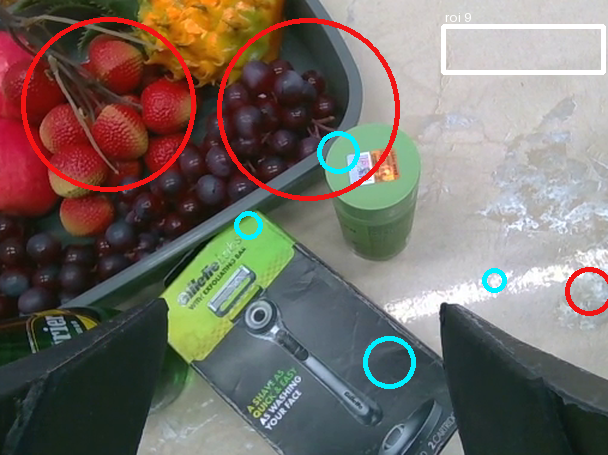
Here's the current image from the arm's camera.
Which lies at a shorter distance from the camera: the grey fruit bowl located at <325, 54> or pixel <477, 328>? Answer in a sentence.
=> Pixel <477, 328> is the nearer one.
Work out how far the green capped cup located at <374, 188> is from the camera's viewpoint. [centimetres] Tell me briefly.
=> Close to 23.5 cm.
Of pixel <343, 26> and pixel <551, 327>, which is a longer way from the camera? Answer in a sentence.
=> It's pixel <343, 26>.
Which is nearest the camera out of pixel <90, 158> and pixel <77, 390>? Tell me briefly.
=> Should be pixel <77, 390>.
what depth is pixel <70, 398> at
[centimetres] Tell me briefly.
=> Depth: 9.2 cm.
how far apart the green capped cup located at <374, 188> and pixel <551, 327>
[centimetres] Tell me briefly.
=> roughly 16.5 cm
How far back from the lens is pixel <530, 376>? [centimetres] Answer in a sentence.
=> I'd estimate 8.5 cm.
